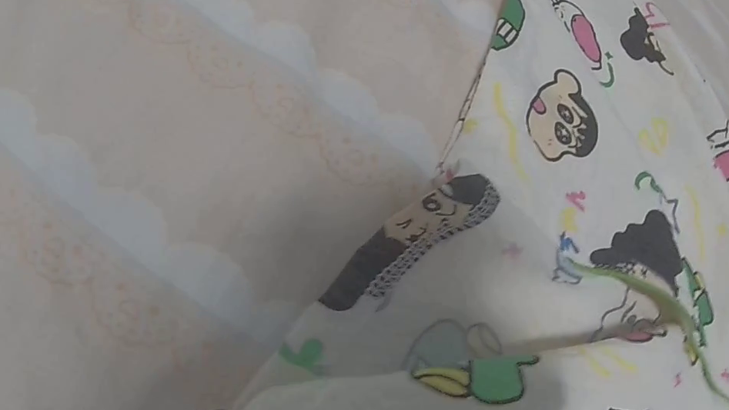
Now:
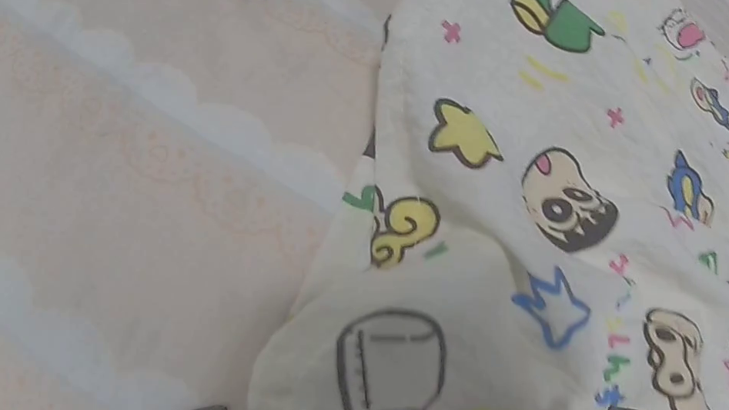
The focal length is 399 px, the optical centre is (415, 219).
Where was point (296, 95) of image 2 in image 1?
out of view
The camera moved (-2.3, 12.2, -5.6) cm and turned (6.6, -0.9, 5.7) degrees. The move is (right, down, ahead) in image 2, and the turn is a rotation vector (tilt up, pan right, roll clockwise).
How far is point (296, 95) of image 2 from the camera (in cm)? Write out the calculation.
In image 1: out of view, so can't triangulate
Depth ≈ 13.1 cm
